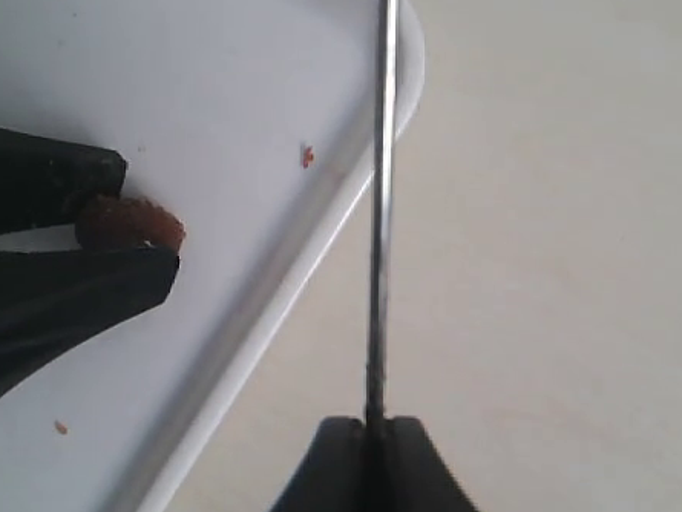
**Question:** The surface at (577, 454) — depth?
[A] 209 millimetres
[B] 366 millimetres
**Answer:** [A]

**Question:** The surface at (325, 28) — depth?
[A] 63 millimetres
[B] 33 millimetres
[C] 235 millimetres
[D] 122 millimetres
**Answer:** [C]

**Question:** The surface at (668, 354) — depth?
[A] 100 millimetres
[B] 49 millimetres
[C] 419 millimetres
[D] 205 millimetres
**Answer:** [D]

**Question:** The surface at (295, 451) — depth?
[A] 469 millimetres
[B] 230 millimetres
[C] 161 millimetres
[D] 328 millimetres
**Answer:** [B]

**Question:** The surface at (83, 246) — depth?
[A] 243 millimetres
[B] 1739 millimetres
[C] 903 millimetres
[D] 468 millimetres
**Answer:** [A]

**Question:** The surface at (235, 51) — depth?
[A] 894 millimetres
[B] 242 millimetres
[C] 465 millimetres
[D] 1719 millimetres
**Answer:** [B]

